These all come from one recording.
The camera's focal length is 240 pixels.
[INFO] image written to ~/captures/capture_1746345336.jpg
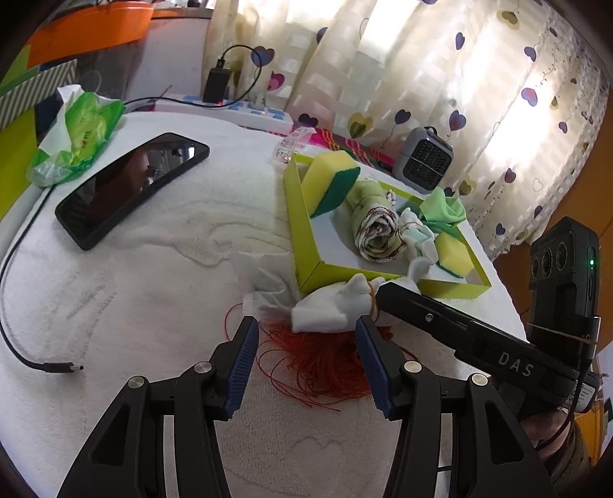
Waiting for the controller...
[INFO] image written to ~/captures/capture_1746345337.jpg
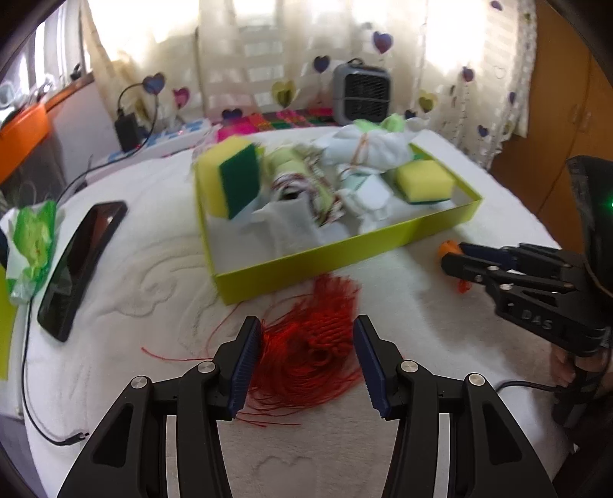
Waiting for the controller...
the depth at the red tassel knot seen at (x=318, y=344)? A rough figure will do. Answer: 127 mm or so.
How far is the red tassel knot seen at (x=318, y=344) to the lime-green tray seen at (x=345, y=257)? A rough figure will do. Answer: Roughly 66 mm.
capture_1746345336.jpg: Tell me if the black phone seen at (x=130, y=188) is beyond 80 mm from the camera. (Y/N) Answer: Y.
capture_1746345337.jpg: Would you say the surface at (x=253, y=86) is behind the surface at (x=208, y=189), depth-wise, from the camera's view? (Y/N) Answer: Y.
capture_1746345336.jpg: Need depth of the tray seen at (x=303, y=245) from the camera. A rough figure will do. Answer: That's 173 mm.
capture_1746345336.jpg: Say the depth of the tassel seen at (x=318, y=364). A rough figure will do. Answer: About 134 mm.
